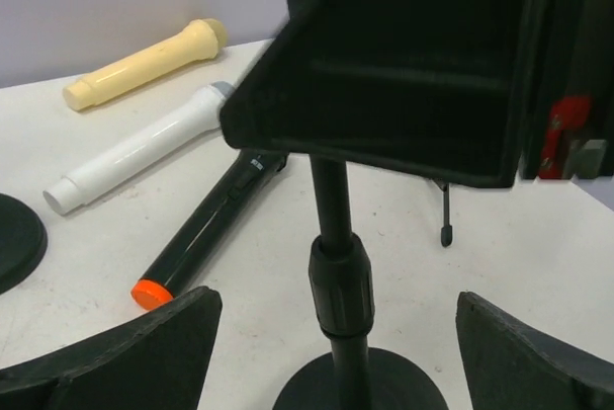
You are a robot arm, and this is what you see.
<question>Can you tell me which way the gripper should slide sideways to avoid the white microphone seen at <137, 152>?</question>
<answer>right</answer>
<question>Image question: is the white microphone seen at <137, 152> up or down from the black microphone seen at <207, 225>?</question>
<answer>up</answer>
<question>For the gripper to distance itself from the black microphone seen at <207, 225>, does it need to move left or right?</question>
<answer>right</answer>
